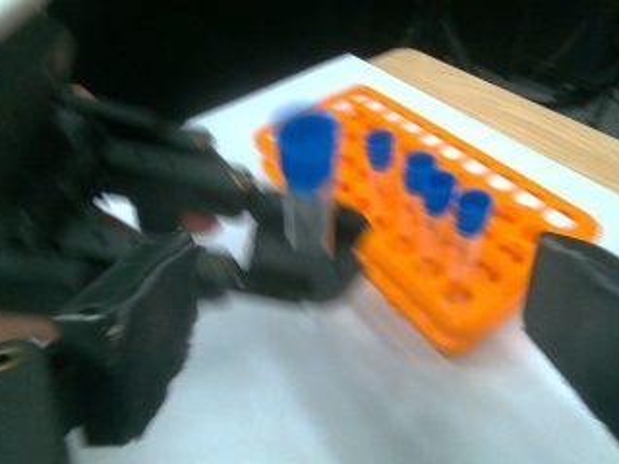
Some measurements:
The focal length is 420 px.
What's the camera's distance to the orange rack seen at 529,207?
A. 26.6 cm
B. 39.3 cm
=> A
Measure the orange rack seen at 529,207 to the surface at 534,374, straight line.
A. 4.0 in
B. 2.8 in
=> A
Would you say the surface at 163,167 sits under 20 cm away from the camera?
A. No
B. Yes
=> B
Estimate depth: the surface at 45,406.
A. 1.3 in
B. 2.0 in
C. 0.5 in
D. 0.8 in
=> B
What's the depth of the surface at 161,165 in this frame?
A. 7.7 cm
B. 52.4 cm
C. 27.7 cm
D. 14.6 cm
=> D
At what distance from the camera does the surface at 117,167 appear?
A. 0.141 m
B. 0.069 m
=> A
